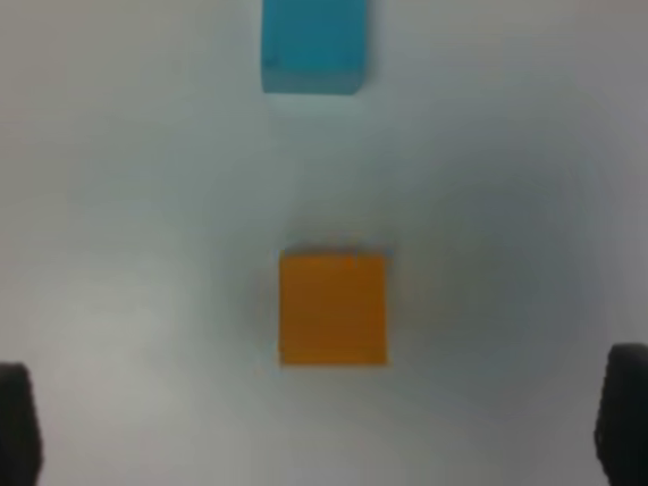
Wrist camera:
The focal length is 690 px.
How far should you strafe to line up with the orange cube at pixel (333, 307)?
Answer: Right 0.018 m
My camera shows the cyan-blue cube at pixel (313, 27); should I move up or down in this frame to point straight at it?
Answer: Up
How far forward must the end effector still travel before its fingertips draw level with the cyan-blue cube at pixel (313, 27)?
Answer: About 0.163 m
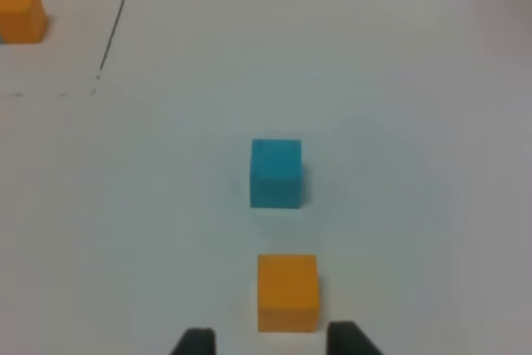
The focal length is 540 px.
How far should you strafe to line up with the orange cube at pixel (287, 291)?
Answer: Right 0.029 m
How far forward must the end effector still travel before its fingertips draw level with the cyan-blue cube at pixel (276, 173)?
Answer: About 0.288 m
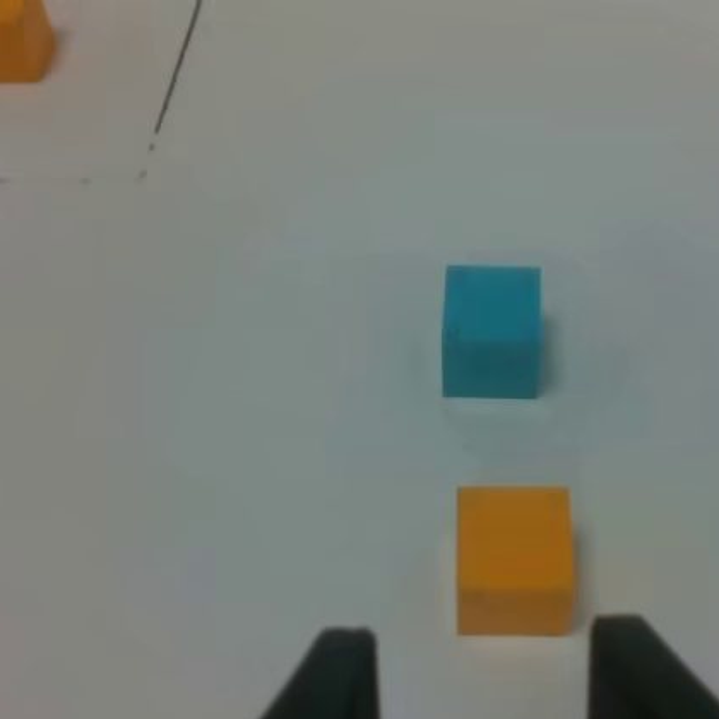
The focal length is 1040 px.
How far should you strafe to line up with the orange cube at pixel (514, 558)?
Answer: Right 0.029 m
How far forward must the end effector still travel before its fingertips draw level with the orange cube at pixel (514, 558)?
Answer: About 0.204 m
